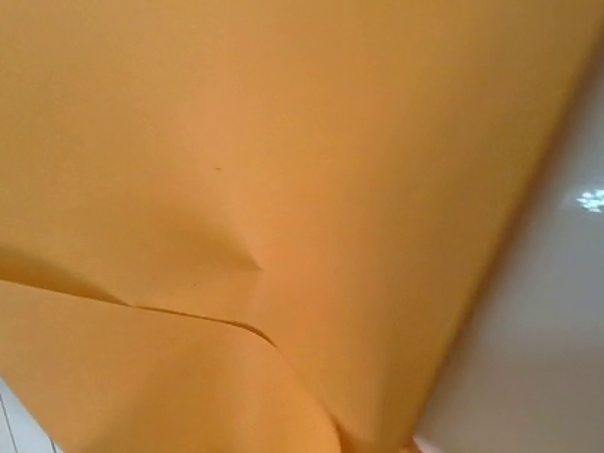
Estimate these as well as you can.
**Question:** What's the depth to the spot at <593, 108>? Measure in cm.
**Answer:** about 6.7 centimeters

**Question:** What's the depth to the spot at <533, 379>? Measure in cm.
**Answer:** about 7.9 centimeters

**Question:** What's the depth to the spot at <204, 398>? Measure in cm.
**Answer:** about 12.0 centimeters

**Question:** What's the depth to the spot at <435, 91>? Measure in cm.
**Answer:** about 8.0 centimeters

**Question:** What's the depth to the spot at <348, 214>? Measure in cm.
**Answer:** about 9.5 centimeters

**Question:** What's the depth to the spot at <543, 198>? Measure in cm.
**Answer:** about 7.3 centimeters

